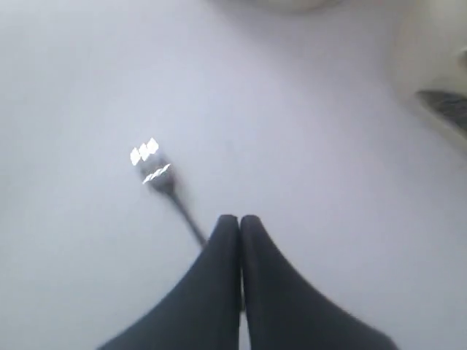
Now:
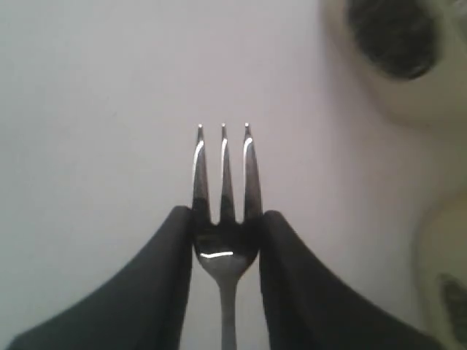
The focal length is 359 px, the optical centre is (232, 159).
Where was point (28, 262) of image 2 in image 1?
[77, 224]
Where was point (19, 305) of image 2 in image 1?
[82, 256]
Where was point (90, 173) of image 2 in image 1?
[97, 148]
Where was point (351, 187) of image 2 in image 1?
[310, 79]
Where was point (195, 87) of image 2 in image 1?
[150, 54]
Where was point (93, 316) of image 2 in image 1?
on the gripper
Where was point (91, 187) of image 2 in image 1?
[101, 158]
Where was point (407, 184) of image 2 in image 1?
[363, 56]
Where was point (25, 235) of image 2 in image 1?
[69, 207]
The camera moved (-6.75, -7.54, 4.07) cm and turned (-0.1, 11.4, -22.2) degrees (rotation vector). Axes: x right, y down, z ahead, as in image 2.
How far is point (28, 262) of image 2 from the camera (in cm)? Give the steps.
In image 1: (77, 224)
Lens distortion: small
Corrected for the turn = (77, 224) rotated by (0.1, -11.4, 22.2) degrees = (-31, 145)
Disparity in y = 145 - 262 = -117 px
Pixels from centre = 145 - 159 = -14 px
Depth = (focal length · move down - pixels from centre · move ahead) / disparity = (359 · (-7.54) - (-14) · 4.07) / (-117) = (-2706.86 - (-56.98)) / (-117) = -2649.88 / (-117) = 22.6 cm
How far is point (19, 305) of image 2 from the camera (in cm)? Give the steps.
In image 1: (82, 256)
Lens distortion: small
Corrected for the turn = (82, 256) rotated by (0.1, -11.4, 22.2) degrees = (-39, 181)
Disparity in y = 181 - 305 = -124 px
Pixels from centre = 181 - 159 = 22 px
Depth = (focal length · move down - pixels from centre · move ahead) / disparity = (359 · (-7.54) - 22 · 4.07) / (-124) = (-2706.86 - 89.54) / (-124) = -2796.4 / (-124) = 22.6 cm
